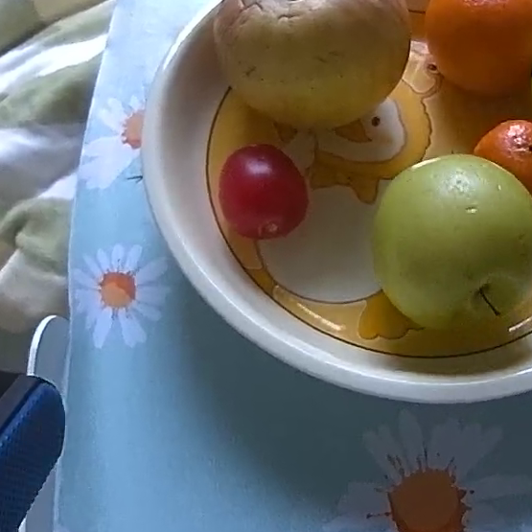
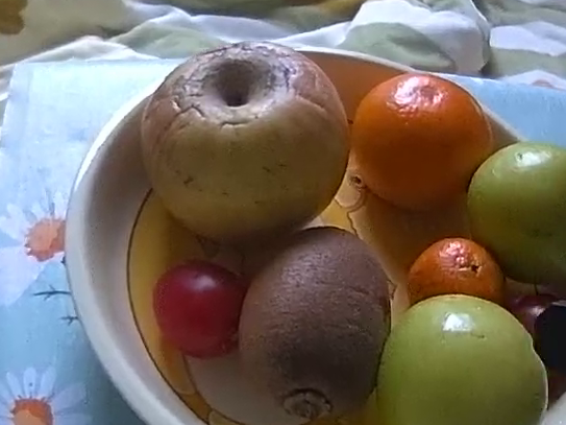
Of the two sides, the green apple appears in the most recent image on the right.
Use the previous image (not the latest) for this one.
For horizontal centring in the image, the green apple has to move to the left.
